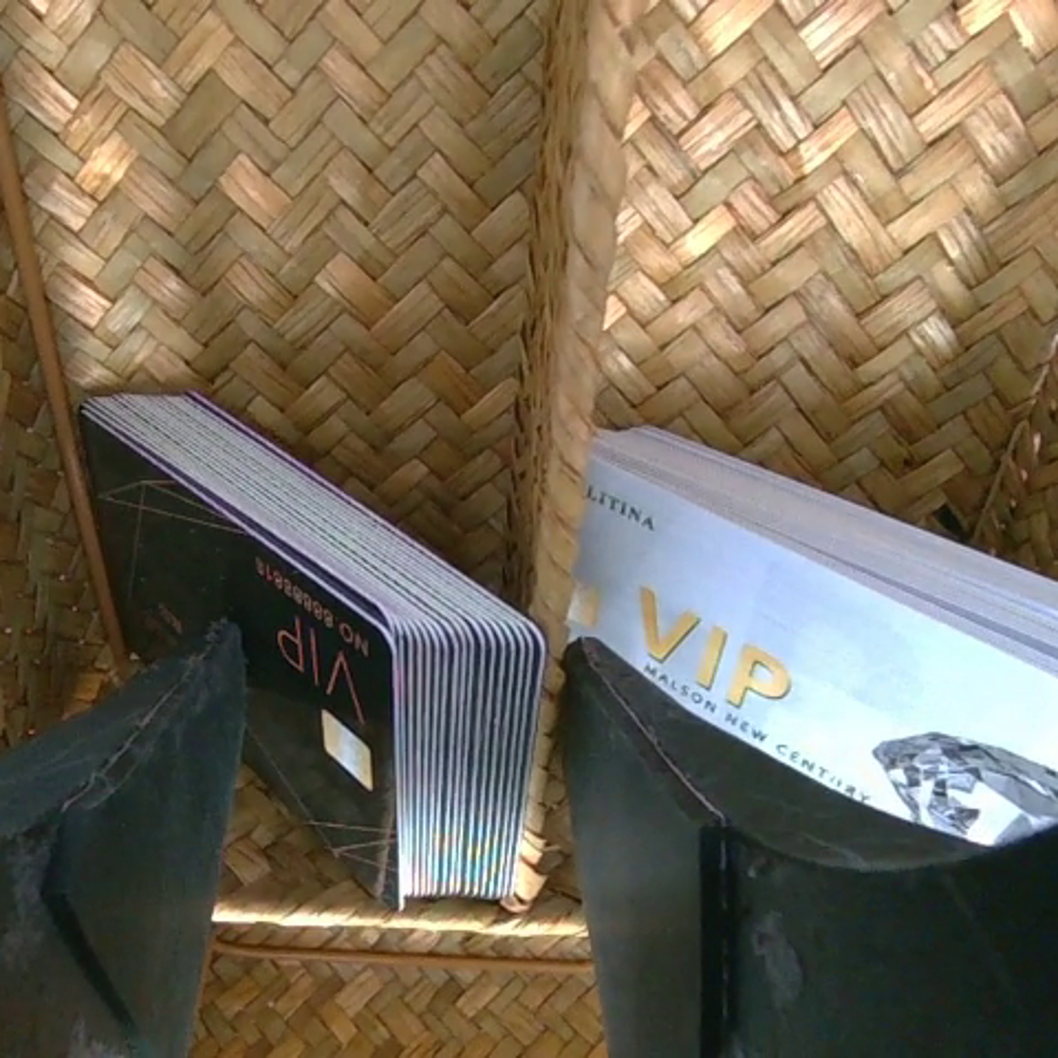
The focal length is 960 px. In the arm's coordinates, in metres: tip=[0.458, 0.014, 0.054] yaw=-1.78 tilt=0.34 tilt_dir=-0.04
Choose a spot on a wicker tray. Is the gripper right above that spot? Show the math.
Wicker tray: pixel (318, 199)
Going straight down, the gripper lands at: (400, 640)
Gap right in the image ≈ -0.016 m
Gap up in the image ≈ 0.059 m
Image right, in the arm's axes = (cos(yaw), sin(yaw)) = (cos(-1.78), sin(-1.78)) = (-0.208, -0.978)
Image up, in the arm's axes = (-sin(yaw), cos(yaw)) = (0.978, -0.208)
Move = gap right × image right + gap up × image up = -0.016 × (-0.208, -0.978) + 0.059 × (0.978, -0.208) = (0.061, 0.003) m
New position = tip + move = (0.458, 0.014) + (0.061, 0.003) = (0.519, 0.017) m
Distance to move = √(0.061² + 0.003²) = 0.061 m
Lined up (within 0.02 m)? 0.061 ≥ 0.02, so no
